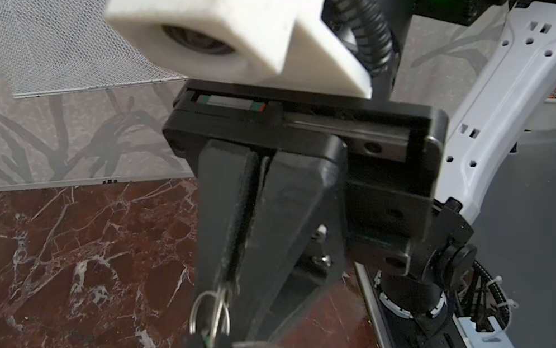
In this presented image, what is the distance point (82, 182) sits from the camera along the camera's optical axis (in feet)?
2.133

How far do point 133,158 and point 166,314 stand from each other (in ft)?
1.121

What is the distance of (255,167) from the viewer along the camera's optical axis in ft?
0.427

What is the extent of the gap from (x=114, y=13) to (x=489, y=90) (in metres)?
0.388

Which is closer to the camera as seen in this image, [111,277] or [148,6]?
[148,6]

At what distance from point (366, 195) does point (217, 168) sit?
0.054m

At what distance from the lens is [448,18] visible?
20.8 centimetres

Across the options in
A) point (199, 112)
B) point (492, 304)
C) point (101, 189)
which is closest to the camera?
point (199, 112)

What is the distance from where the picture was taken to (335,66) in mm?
111

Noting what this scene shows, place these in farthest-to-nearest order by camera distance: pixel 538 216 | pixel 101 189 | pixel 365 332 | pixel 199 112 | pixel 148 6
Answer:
pixel 101 189, pixel 538 216, pixel 365 332, pixel 199 112, pixel 148 6

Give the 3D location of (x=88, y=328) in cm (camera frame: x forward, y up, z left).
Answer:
(44.6, -17.8, 23.5)

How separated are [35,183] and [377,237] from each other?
0.778 meters

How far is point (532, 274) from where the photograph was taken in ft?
1.708

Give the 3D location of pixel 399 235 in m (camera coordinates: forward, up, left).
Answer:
(0.154, -0.021, -0.044)

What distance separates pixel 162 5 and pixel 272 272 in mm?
79

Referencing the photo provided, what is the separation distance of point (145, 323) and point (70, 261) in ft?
0.532

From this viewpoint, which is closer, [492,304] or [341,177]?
[341,177]

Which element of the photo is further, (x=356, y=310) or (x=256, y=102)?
(x=356, y=310)

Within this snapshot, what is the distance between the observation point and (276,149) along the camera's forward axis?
0.415 feet

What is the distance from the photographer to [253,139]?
130mm

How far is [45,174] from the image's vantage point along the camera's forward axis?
0.704 m

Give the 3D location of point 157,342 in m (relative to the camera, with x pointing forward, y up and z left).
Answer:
(0.438, -0.183, 0.144)

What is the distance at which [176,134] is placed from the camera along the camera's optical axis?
14.3cm
